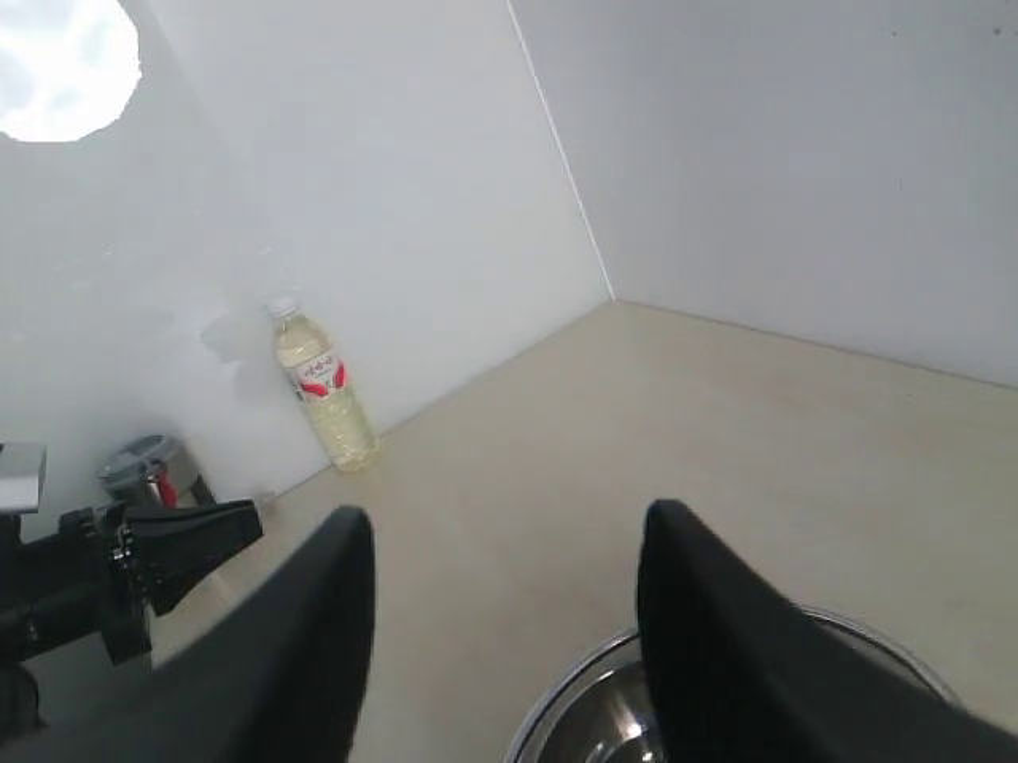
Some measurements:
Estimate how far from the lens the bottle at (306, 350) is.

88.2 centimeters

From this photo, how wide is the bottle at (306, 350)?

5.8 centimeters

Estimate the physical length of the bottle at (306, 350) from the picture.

22.4 centimeters

